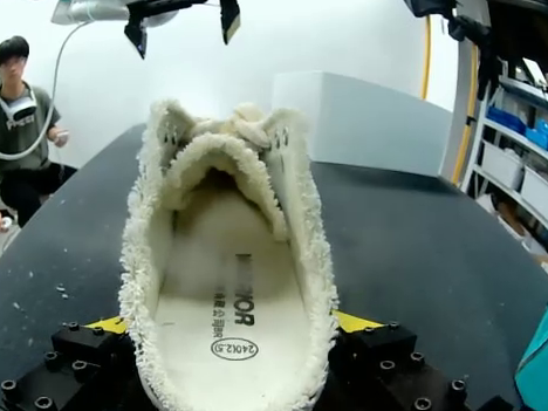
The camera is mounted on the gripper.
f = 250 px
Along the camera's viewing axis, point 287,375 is 2.6 inches out.
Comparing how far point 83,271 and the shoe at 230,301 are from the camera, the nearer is the shoe at 230,301.
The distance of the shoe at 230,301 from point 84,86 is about 68.4 inches.
